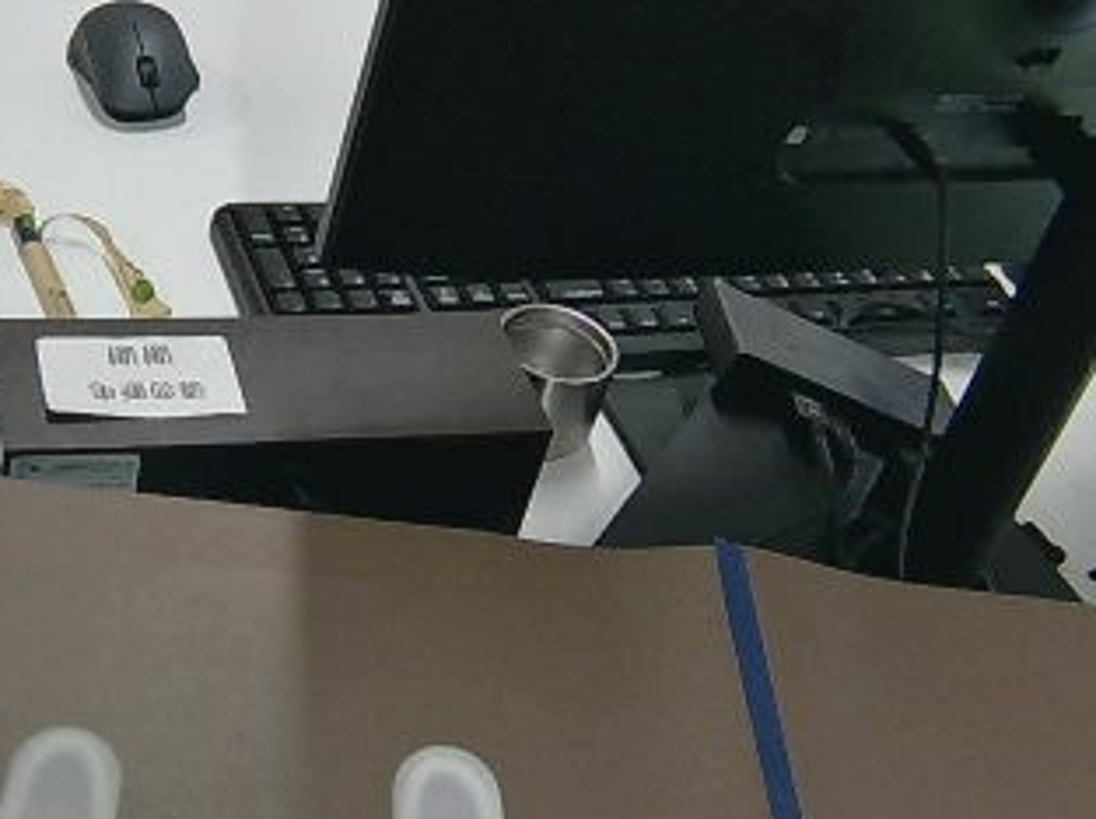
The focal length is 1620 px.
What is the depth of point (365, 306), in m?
0.80
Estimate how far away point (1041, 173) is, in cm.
66.9
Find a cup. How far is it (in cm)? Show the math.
Location: (565, 348)
Endpoints: (549, 307), (591, 429)
Size in the image = √((591 − 549)² + (429 − 307)²) = 129 px
Actual size ≈ 6.1 cm
Distance from the camera = focal length × actual size ÷ size in the image = 1620 × 6.1 ÷ 129 = 76.6 cm
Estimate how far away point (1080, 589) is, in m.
0.75
